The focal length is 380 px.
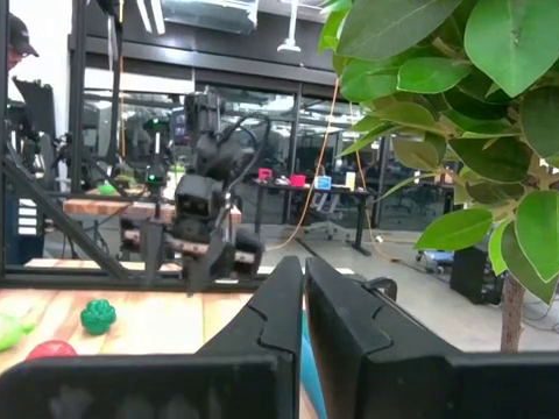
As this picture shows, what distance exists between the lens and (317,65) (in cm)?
484.9

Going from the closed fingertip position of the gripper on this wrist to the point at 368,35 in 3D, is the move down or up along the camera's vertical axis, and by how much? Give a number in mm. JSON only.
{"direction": "up", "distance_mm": 77}

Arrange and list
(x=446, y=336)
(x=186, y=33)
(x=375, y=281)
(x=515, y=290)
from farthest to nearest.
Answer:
(x=186, y=33) > (x=446, y=336) > (x=375, y=281) > (x=515, y=290)

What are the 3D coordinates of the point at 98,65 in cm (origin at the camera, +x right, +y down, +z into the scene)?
(-184.1, -146.2, 380.5)

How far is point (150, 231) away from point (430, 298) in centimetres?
338.9

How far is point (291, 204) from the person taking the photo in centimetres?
515.7

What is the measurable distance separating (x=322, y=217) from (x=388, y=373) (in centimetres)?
524.7

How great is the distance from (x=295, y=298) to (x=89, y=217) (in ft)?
5.894

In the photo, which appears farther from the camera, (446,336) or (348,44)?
(446,336)

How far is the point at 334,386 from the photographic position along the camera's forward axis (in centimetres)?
7.8

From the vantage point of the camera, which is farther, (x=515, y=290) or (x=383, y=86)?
(x=515, y=290)

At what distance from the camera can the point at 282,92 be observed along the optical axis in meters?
4.853

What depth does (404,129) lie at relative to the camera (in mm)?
197

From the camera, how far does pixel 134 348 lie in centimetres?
51.5

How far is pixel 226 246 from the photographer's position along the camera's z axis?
462 mm

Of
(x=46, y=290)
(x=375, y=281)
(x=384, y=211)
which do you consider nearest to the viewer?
(x=46, y=290)

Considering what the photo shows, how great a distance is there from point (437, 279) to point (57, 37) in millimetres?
4310

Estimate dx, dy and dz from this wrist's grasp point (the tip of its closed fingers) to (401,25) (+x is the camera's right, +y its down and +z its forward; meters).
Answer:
(0.031, -0.079, 0.015)

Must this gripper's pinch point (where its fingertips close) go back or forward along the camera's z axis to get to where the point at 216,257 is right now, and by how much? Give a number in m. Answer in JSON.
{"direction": "forward", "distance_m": 0.350}

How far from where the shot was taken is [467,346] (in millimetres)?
2538

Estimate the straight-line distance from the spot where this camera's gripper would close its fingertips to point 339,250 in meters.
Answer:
4.721

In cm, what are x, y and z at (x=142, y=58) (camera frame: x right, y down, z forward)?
(-162.4, -178.8, 445.4)

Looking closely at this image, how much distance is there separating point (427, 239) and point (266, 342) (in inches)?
5.28

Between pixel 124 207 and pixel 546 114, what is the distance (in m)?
1.749

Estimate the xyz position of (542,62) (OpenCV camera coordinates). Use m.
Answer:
(0.072, -0.041, 0.104)

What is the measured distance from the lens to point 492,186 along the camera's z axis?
0.488 ft

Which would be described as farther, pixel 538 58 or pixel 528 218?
pixel 528 218
